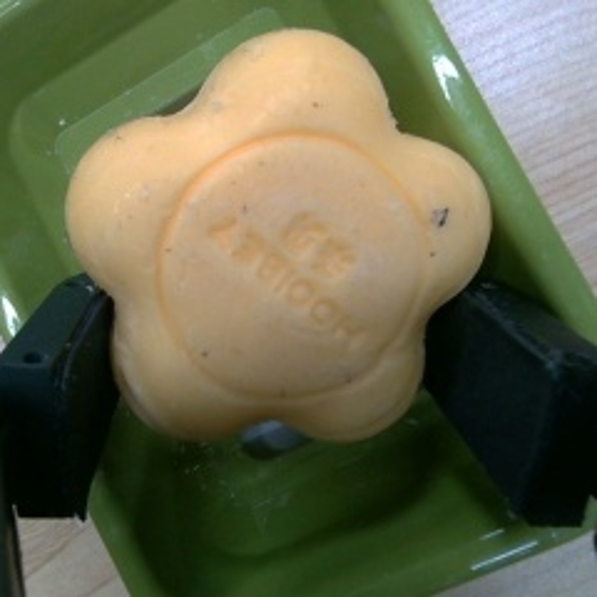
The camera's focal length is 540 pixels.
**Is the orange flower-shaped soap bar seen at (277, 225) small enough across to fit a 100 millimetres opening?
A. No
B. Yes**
B.

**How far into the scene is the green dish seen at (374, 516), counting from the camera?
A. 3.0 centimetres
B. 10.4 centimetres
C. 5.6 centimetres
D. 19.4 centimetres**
B.

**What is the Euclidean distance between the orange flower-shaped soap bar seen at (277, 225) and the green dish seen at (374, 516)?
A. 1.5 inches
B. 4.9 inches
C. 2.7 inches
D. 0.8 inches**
C.

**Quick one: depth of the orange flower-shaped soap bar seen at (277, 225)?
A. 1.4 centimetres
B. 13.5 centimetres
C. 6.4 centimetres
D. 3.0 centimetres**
C.

